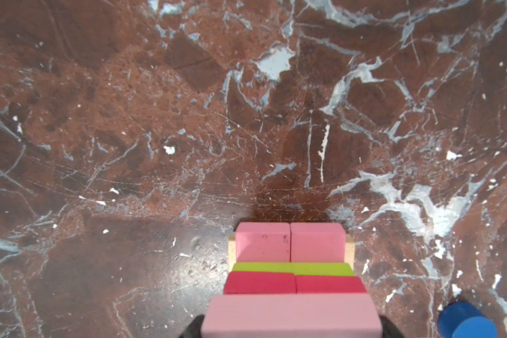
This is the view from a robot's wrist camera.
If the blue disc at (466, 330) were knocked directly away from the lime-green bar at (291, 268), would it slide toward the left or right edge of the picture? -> right
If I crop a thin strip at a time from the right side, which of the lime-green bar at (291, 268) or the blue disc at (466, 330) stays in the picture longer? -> the lime-green bar
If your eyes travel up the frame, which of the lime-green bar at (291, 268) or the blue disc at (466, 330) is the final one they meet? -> the lime-green bar
